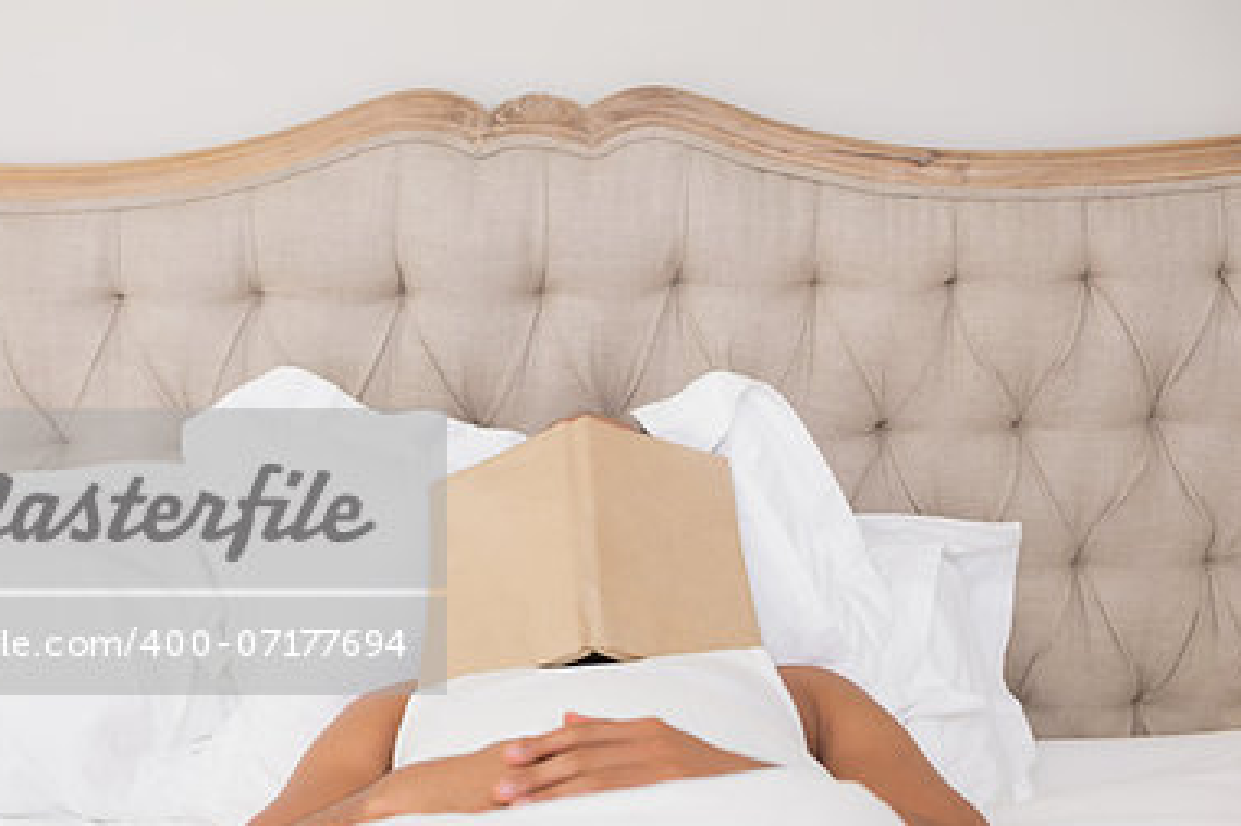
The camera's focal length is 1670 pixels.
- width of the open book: 27 cm
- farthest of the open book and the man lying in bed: the open book
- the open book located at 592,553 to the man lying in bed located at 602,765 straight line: 31 cm
